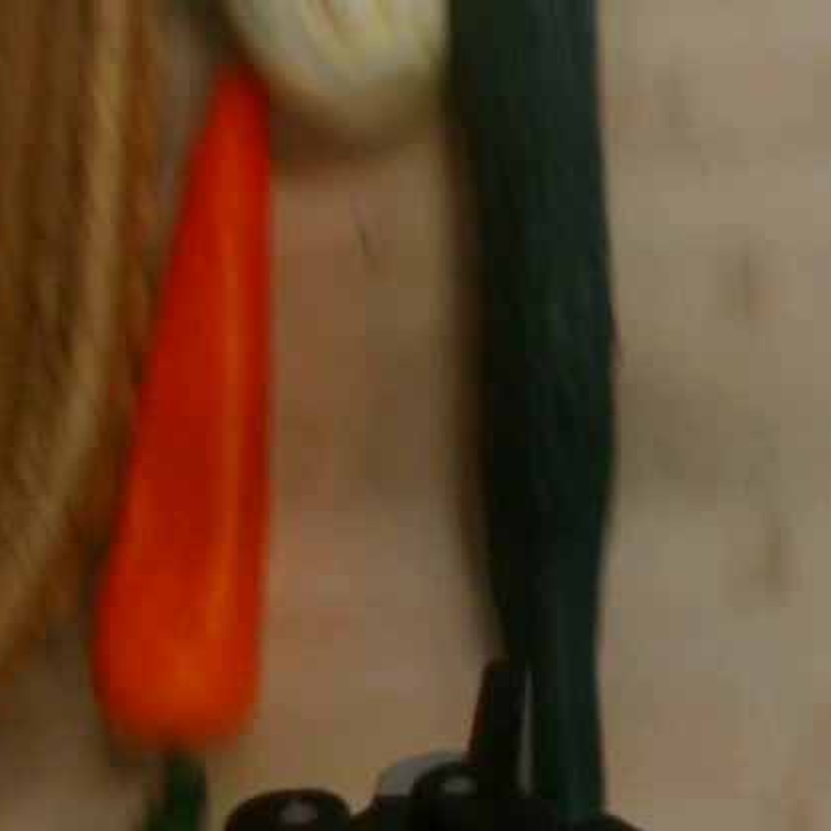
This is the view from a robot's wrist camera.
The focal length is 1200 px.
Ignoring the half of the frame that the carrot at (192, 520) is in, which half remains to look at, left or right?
Right.

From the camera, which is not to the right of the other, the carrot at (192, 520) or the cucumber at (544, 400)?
The carrot.

